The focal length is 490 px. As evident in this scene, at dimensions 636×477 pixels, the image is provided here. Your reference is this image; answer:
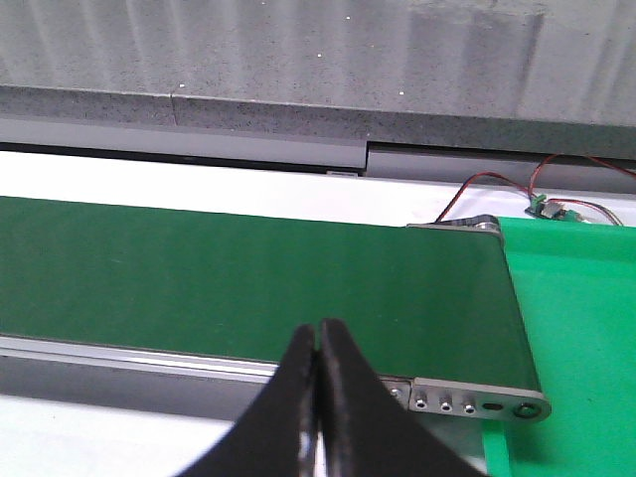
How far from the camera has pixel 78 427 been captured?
0.350 meters

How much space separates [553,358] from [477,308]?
9.9cm

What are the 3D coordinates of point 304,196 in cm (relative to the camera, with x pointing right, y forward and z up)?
(-1.2, 57.2, 3.6)

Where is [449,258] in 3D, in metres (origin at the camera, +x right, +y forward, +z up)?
(0.106, 0.386, -0.025)

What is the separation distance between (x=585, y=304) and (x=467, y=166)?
0.702 ft

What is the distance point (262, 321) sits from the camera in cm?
33.7

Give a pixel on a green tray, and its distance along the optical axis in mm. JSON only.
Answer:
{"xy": [575, 319], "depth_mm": 424}

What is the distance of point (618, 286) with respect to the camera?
0.454 m

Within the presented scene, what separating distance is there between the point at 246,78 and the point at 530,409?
477 millimetres

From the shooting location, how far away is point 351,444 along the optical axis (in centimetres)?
6.7

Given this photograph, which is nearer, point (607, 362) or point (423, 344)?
point (423, 344)

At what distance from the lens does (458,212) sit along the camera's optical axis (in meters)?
0.548

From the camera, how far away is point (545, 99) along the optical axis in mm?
565

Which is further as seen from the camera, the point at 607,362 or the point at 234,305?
the point at 607,362

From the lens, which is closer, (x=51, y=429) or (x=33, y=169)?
(x=51, y=429)

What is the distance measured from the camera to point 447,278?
370 millimetres

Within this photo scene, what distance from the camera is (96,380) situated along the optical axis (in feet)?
1.174
